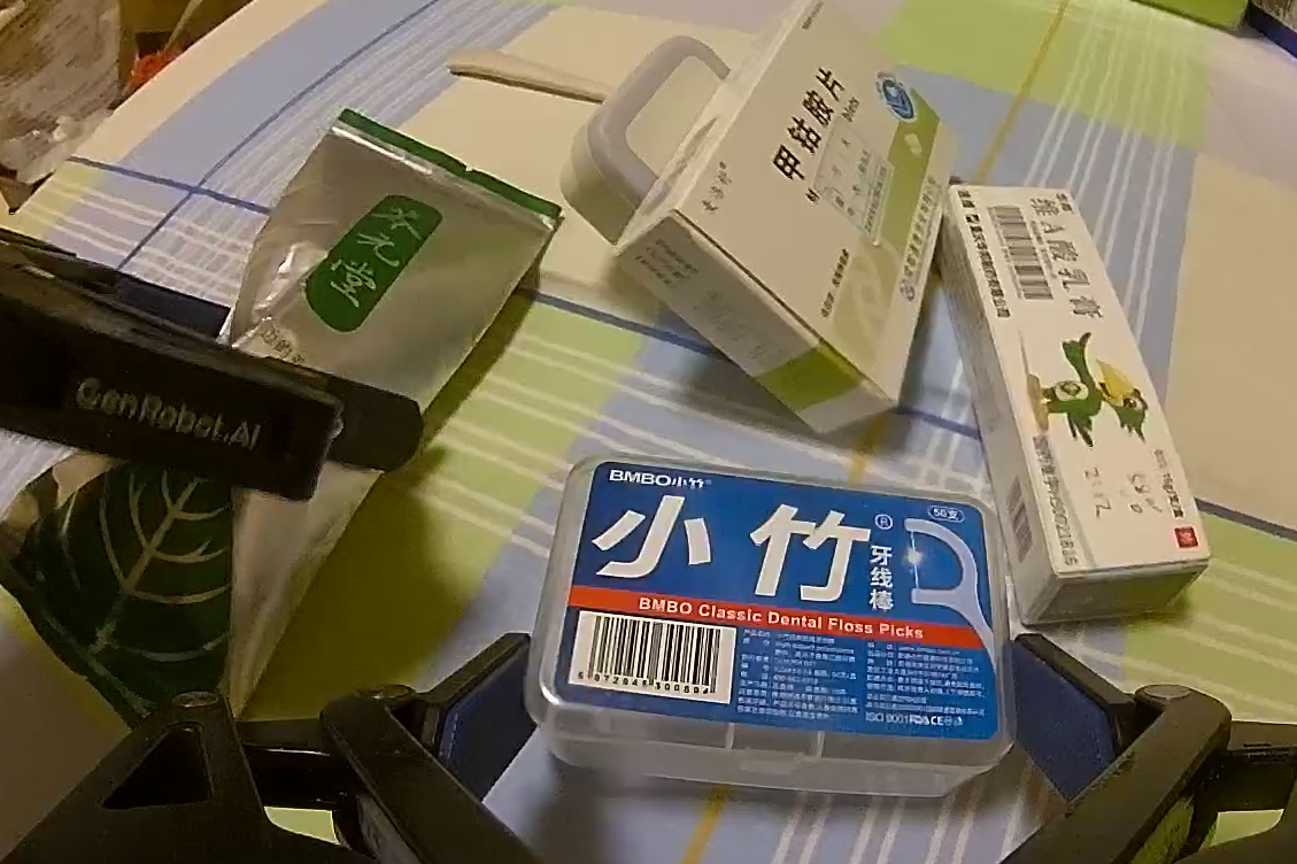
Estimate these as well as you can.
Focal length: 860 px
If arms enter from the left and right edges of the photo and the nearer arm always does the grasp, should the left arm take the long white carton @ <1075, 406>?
no
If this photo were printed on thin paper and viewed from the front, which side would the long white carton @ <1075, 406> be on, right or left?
right
